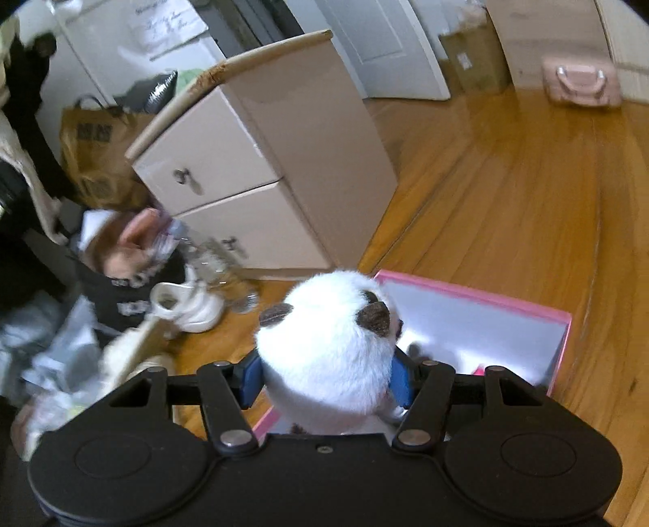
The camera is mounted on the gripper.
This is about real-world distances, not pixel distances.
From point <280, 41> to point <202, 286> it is 49 cm.
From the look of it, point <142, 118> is 57 cm from the camera.
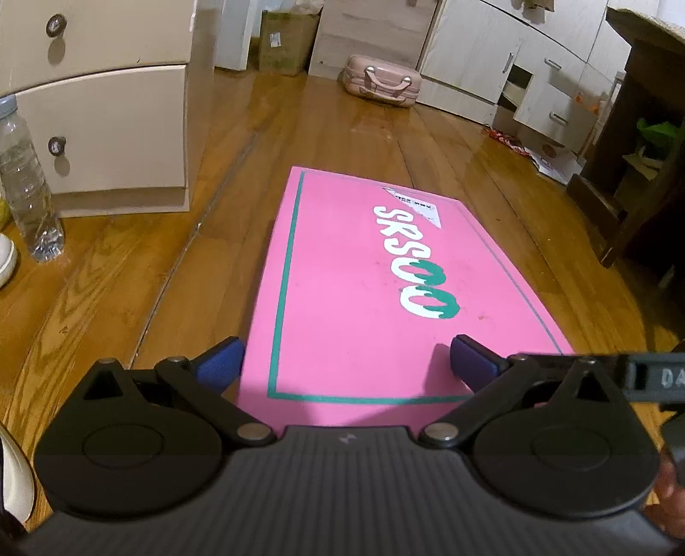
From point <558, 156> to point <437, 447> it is 167 cm.
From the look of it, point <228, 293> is 33 cm from the camera.
